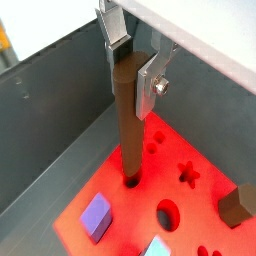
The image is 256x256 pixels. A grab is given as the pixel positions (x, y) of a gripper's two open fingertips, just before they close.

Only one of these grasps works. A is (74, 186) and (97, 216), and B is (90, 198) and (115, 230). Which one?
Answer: B

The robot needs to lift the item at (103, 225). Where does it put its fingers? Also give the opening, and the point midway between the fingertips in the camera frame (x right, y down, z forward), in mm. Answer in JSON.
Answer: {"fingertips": [[86, 206], [110, 236]], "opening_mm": 44, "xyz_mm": [-36, 93, 206]}

